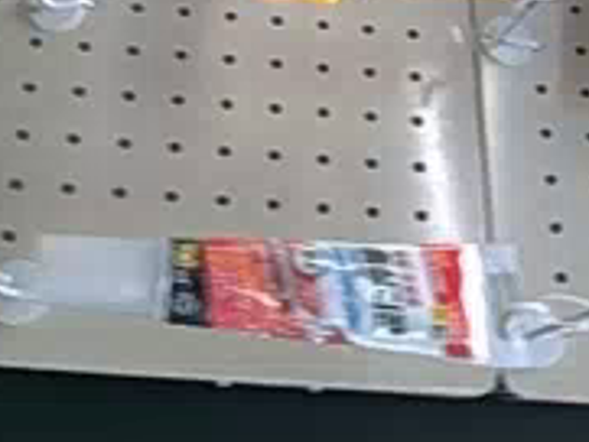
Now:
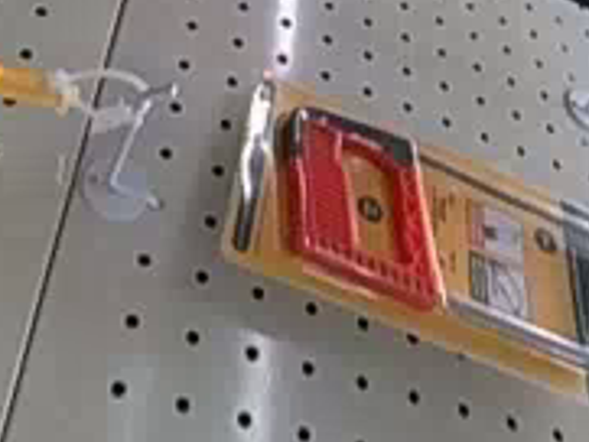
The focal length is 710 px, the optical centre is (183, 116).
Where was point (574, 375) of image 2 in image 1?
out of view
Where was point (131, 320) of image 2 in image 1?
[545, 132]
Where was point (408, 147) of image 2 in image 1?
out of view
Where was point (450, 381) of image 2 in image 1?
out of view
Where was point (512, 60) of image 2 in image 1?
out of view
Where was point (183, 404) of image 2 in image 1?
out of view
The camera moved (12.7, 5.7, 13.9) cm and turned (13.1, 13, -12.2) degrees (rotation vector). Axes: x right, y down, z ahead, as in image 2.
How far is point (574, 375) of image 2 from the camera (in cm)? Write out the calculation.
Match in image 1: out of view, so can't triangulate
Depth by eye ~ 35.7 cm
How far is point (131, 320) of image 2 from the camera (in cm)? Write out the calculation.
Match in image 1: (545, 132)
Lens distortion: small
With the camera's turn undone = (545, 132) rotated by (-13.1, -13, 12.2) degrees = (344, 347)
Parallax in x = 344 - 131 = 213 px
Pixels from centre = 344 - 183 = 161 px
Depth = (focal length * move right - pixels from centre * move ahead) / parallax = (710 * 12.7 - 161 * 13.9) / 213 = (9017 - 2237.9) / 213 = 6779.1 / 213 = 31.8 cm
